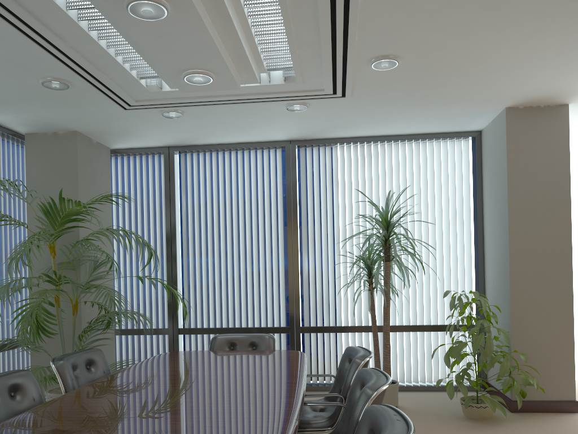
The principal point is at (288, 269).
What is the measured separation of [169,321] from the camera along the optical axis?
6186mm

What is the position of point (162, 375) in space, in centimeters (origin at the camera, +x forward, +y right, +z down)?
(352, -89, 75)

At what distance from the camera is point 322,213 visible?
20.1 feet

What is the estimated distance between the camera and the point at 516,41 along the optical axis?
11.5ft

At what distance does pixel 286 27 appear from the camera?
320 centimetres

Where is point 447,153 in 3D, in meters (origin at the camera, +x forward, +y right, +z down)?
(5.94, 1.89, -1.39)

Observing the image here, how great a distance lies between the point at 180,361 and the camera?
404cm

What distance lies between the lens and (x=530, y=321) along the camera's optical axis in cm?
495

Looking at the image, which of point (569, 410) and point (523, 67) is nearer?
point (523, 67)

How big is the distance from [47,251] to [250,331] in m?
2.47

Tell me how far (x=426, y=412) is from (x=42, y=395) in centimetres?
354

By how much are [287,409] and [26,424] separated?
50.5 inches

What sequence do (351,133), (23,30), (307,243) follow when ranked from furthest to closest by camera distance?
1. (307,243)
2. (351,133)
3. (23,30)

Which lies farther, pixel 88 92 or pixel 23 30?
pixel 88 92

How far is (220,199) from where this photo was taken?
6246mm

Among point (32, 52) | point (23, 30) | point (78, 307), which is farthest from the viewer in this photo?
point (78, 307)

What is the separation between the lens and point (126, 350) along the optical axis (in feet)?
21.0

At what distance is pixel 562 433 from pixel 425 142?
3443 millimetres

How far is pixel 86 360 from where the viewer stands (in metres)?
4.02

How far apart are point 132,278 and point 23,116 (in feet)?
7.53

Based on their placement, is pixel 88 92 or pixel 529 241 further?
pixel 529 241

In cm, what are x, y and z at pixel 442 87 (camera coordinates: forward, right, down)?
(436, 134, -160)

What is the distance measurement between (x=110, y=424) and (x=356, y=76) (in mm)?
3188
